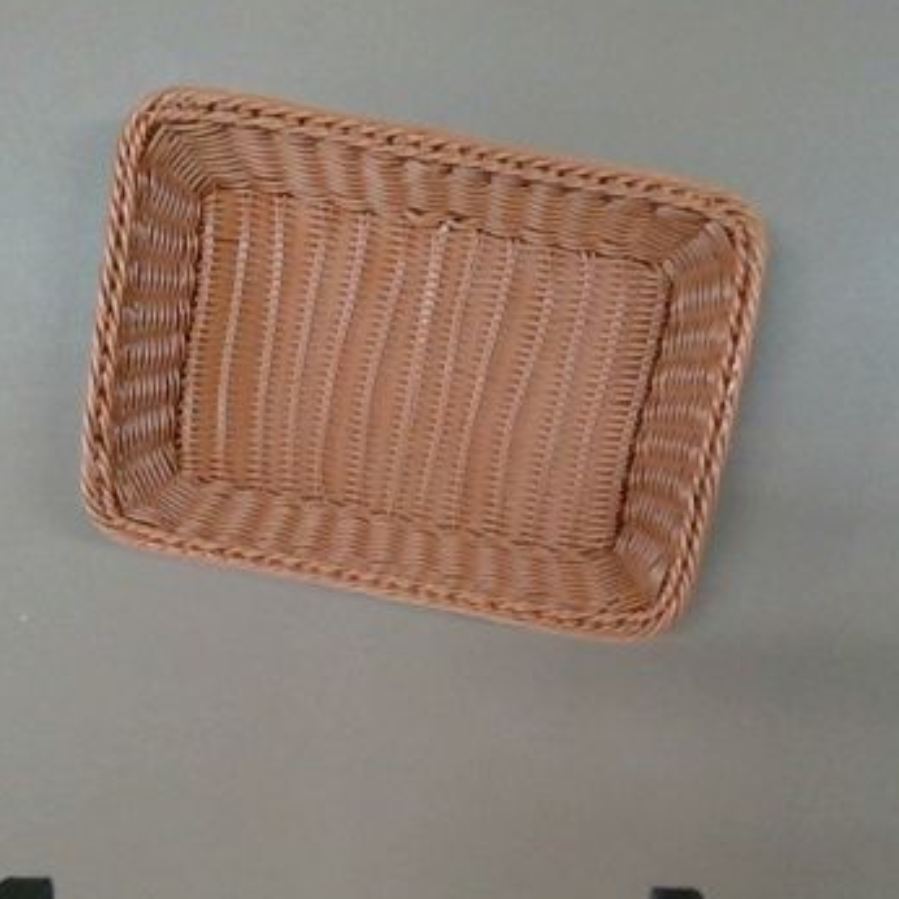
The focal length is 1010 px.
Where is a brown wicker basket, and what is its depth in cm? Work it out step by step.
Location: (427, 367)
Opposite edges: (99, 302), (728, 427)
Apparent size = √((728 − 99)² + (427 − 302)²) = 641 px
Real size ≈ 34.4 cm
Distance = focal length × real size ÷ apparent size = 1010 × 34.4 ÷ 641 = 54.2 cm
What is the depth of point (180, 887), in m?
0.668
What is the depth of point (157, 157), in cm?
53.6
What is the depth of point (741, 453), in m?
0.599
